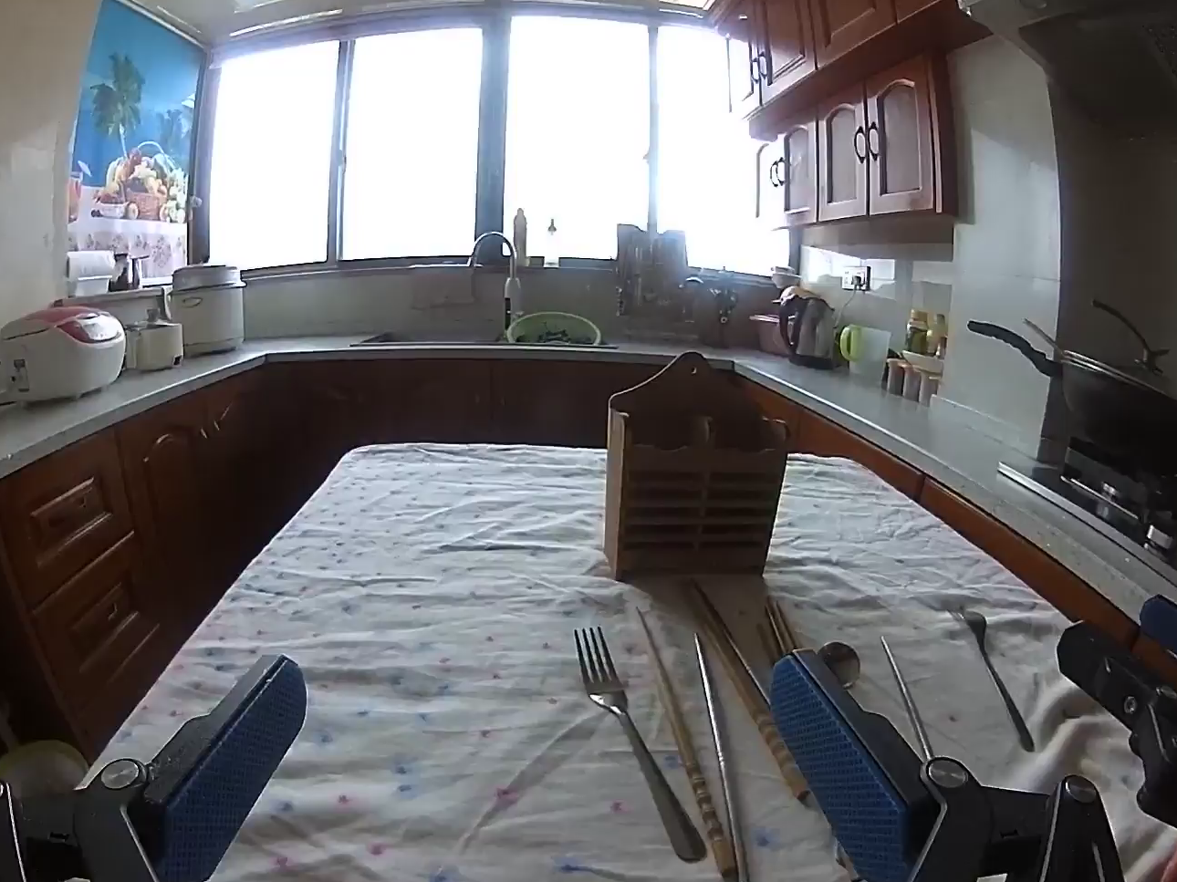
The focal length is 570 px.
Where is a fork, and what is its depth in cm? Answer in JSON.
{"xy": [598, 674], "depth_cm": 34.2}
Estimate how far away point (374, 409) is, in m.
1.577
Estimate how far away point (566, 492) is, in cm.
63.8
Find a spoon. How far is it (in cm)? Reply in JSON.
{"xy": [973, 620], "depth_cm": 35.7}
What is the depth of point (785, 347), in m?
1.689
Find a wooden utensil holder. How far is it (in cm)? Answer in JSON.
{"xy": [695, 460], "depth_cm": 42.7}
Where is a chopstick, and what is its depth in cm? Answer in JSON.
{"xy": [715, 835], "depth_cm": 22.1}
